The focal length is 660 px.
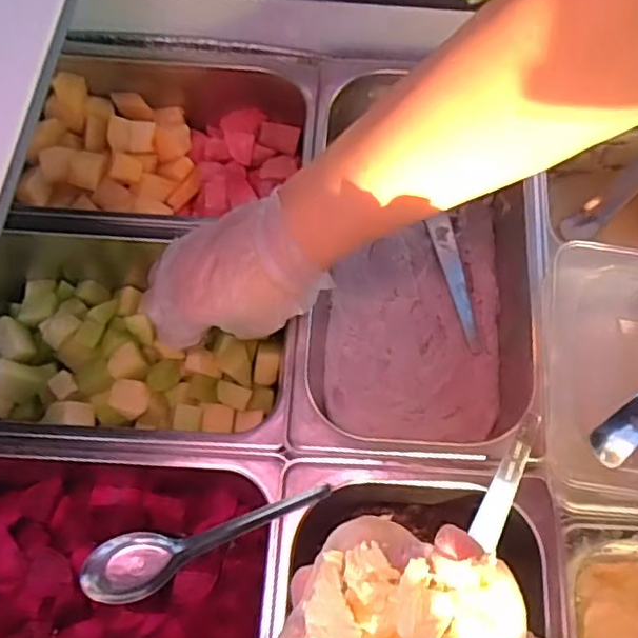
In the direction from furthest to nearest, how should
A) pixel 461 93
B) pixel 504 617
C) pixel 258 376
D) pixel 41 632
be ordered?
1. pixel 258 376
2. pixel 41 632
3. pixel 461 93
4. pixel 504 617

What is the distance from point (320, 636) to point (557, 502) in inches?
8.72

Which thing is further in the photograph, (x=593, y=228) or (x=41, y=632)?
(x=593, y=228)

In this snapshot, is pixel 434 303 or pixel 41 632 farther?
pixel 434 303

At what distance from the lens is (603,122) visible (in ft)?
0.997

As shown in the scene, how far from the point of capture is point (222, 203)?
1.788ft

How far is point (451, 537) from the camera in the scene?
257mm

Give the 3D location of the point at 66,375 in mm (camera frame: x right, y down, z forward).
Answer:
(-188, 43, 505)

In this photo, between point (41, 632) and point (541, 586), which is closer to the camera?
point (541, 586)

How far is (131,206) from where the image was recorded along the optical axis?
0.549 metres

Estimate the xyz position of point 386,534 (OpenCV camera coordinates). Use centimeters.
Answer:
(2.9, 9.1, 27.3)

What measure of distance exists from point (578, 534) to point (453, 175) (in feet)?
0.804

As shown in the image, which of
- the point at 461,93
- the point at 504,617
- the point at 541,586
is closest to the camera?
the point at 504,617

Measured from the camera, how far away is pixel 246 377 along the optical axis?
20.00 inches

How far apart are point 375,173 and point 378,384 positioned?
0.714ft

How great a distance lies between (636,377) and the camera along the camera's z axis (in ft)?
1.460

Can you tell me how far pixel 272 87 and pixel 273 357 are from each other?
229mm

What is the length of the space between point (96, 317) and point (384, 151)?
290 mm

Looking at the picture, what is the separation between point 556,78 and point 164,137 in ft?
1.217

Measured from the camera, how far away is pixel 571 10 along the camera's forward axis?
0.269 meters

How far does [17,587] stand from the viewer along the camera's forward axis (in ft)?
1.444

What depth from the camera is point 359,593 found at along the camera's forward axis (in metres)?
0.256

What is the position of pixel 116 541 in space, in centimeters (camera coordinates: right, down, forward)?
(-13.2, 14.6, 43.7)
